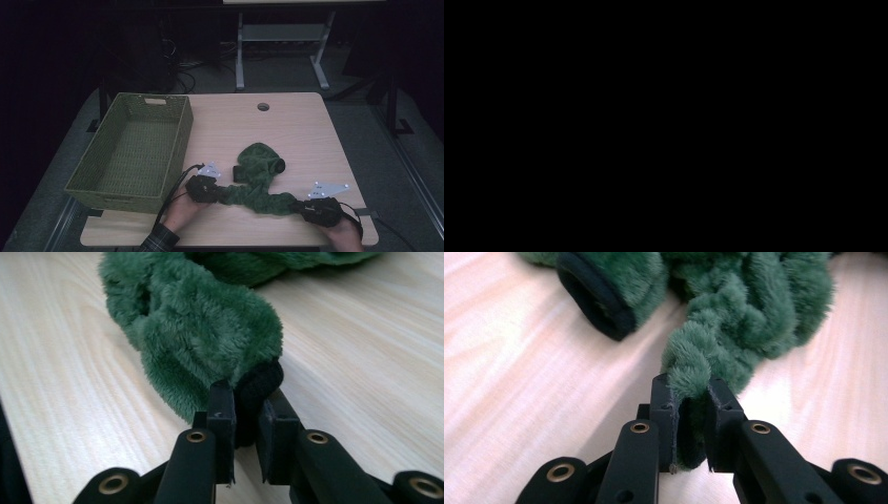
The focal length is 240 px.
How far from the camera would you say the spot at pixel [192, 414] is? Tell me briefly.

9.1 centimeters or so.

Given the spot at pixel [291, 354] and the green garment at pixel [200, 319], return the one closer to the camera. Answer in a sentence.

I'd say the green garment at pixel [200, 319].

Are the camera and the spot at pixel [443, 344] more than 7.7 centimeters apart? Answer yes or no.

yes

